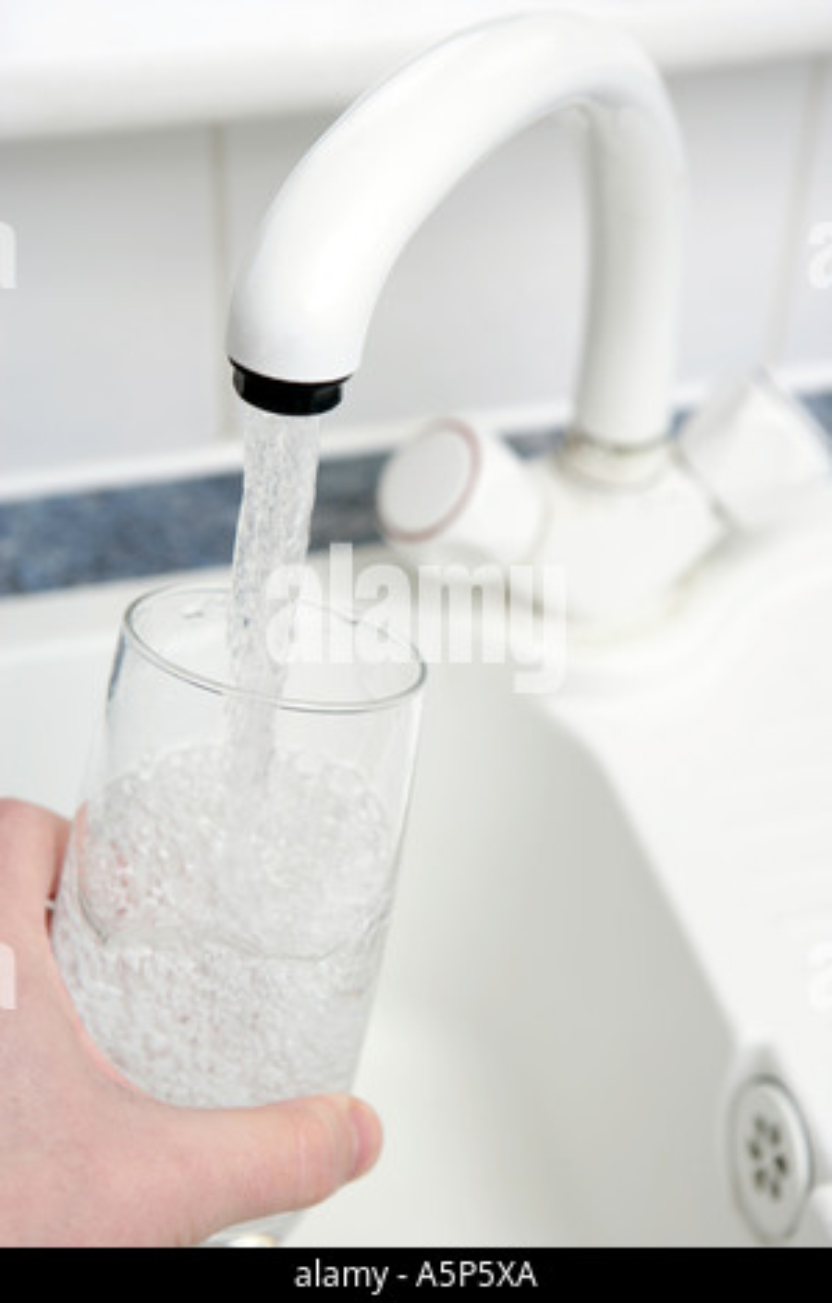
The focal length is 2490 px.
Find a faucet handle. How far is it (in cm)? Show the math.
Position in the image: (458, 497)
Edge pixels: (381, 478), (542, 519)
Apparent span = sqrt((542 - 381)**2 + (519 - 478)**2) = 166 px
Physical span ~ 5.5 cm
Distance from the camera = focal length * physical span / apparent span = 2490 * 5.5 / 166 = 82.5 cm
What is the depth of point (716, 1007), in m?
0.748
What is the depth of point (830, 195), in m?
0.951
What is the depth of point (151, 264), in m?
0.861
